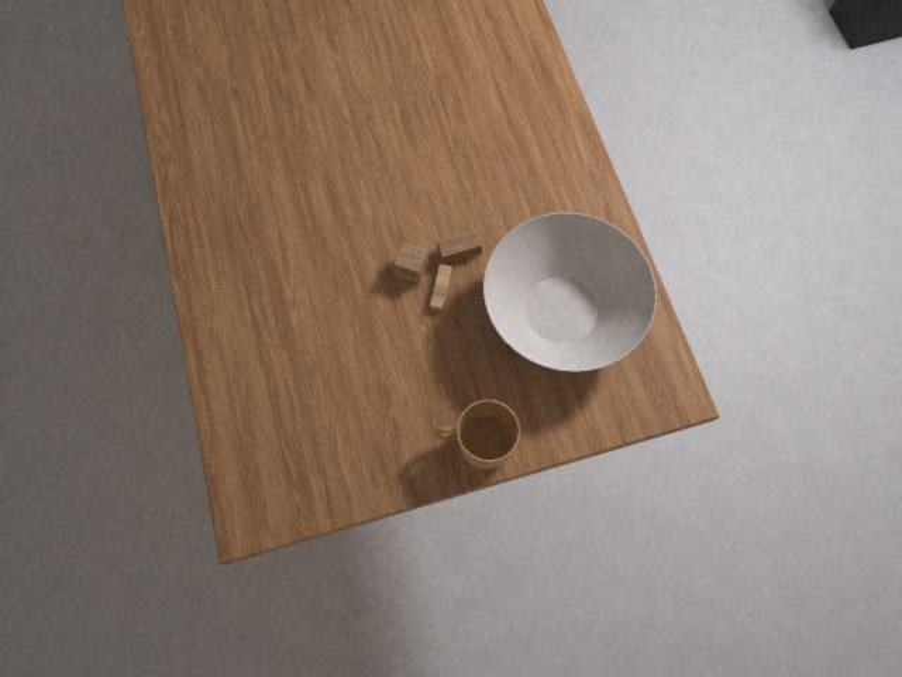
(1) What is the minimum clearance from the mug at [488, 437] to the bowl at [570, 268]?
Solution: 7.4 cm
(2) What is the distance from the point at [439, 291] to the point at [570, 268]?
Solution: 21.5 cm
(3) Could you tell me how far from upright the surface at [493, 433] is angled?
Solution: 90 degrees
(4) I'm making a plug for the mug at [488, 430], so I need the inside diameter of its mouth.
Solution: 8.3 cm
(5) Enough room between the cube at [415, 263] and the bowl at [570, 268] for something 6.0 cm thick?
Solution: Yes
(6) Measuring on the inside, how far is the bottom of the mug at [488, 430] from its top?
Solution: 8.0 cm
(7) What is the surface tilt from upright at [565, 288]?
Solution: 90 degrees
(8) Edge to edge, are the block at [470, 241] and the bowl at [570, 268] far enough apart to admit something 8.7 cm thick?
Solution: No
